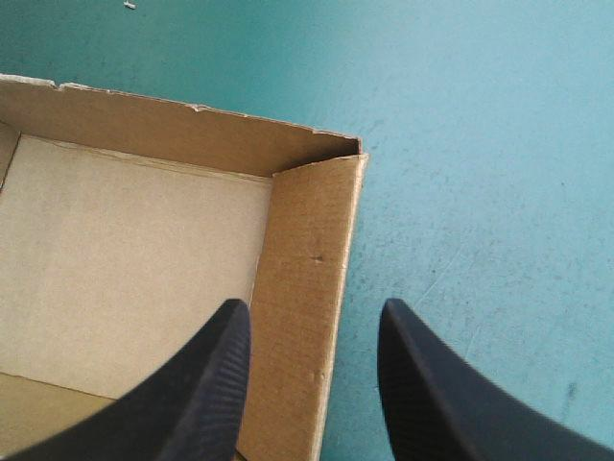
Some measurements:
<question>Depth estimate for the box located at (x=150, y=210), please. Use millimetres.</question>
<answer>About 338 mm</answer>
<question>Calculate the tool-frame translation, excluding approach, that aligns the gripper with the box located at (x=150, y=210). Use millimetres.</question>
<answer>Left 113 mm / down 48 mm</answer>
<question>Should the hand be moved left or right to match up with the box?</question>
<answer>Left</answer>
